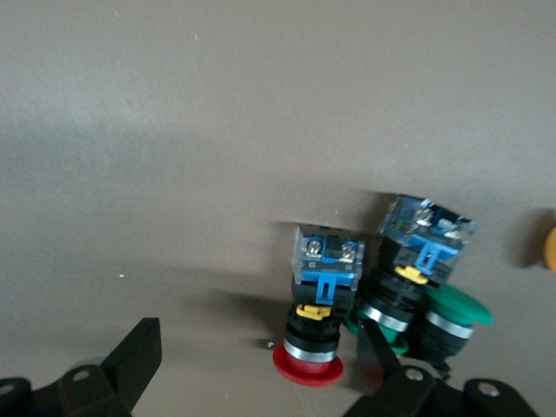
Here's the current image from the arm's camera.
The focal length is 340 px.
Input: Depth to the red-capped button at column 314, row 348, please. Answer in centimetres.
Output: That's 16 cm.
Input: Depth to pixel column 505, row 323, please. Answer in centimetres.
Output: That's 20 cm.
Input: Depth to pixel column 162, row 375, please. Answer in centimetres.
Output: That's 20 cm.
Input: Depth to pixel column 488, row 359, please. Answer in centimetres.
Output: That's 20 cm.
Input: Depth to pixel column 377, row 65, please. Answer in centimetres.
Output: That's 18 cm.
